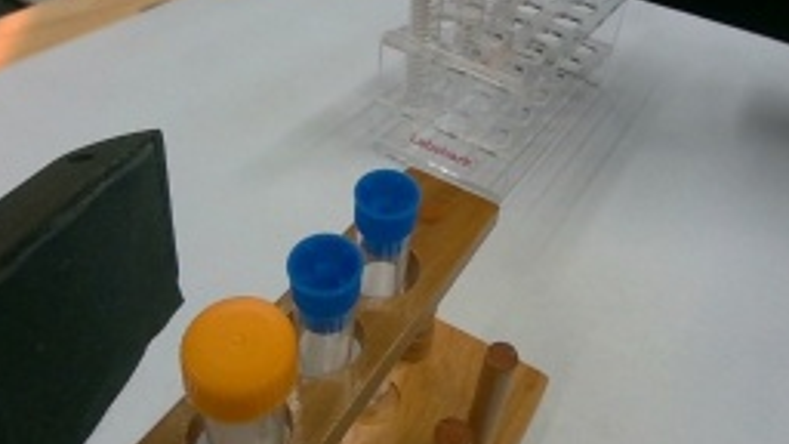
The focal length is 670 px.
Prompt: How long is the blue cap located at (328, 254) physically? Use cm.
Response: 2.0 centimeters

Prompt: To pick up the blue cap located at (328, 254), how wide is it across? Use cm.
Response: 1.4 centimeters

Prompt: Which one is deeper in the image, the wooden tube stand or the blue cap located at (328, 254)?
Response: the wooden tube stand

